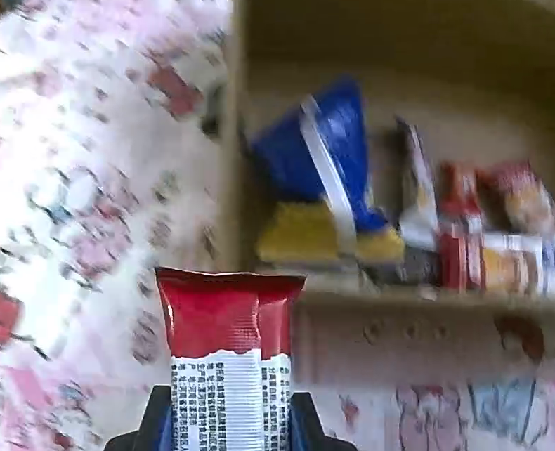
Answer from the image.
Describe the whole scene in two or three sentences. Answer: A gripper holds a red and white packet with printed text on it above a pink and white surface covered in cartoon prints. Beside it is an open tan box holding several packaged items, including a blue pack, something yellow and some red and white packages. The background is blurry.
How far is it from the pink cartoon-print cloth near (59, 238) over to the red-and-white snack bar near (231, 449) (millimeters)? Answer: 218
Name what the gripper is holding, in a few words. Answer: A red and white packet
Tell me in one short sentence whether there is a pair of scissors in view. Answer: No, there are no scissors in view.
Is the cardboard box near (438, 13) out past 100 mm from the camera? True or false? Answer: true
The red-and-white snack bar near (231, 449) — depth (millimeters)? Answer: 97
